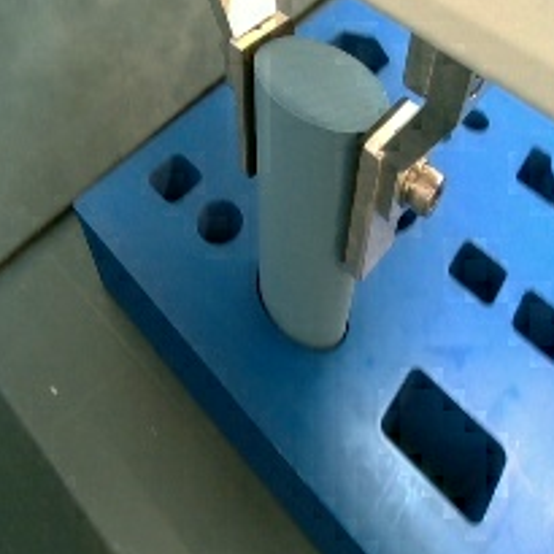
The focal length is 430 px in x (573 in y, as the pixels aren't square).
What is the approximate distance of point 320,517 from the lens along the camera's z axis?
0.163 metres

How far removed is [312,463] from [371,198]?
8.2cm

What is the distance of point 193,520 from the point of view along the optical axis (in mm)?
194

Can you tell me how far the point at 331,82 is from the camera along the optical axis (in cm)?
12.1

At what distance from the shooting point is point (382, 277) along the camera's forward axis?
0.656ft

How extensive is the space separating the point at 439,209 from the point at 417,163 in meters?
0.123

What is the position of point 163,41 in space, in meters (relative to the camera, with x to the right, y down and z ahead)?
(-0.082, -0.128, 0.308)

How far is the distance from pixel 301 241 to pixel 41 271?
18.8 centimetres

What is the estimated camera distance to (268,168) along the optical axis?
0.132 meters

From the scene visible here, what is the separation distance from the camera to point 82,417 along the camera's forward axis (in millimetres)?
214

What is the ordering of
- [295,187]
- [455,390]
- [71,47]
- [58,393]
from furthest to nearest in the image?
[71,47] → [58,393] → [455,390] → [295,187]

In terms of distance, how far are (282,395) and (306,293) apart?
3.7 centimetres

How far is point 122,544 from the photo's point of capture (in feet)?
0.618

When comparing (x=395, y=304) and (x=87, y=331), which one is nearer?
(x=395, y=304)

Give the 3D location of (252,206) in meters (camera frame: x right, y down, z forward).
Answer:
(-0.012, -0.027, 0.216)

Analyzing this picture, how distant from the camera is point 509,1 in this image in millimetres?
65

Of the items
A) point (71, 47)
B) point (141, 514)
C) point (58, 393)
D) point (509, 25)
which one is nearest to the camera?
point (509, 25)

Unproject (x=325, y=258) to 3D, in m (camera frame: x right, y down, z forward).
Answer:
(0.016, -0.005, 0.142)

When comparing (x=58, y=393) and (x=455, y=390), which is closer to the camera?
(x=455, y=390)

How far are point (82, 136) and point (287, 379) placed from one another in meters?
0.194

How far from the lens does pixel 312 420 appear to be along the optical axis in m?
0.166

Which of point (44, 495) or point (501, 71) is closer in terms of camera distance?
point (501, 71)
